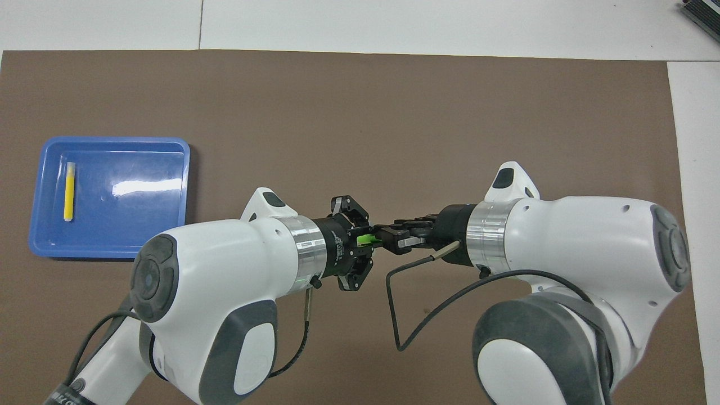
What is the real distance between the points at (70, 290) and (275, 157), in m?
0.534
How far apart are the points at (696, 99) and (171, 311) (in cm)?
119.2
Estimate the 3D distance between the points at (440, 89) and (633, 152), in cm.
47.2
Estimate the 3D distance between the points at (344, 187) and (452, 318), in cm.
37.9
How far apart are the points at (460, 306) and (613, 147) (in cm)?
52.0
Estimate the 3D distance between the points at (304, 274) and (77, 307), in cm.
71.4
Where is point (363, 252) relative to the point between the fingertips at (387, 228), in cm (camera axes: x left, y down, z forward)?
3.7, 3.0, -5.4
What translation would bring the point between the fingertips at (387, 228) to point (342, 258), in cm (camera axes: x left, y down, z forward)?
6.4, 2.8, -12.5
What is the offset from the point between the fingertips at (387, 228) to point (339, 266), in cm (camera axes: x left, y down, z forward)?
6.8, 3.9, -12.0
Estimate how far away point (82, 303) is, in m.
0.838
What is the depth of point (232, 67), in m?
0.925
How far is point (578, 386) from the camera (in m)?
0.273
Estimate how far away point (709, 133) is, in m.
0.919
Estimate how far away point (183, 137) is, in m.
0.881
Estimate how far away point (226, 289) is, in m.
0.331
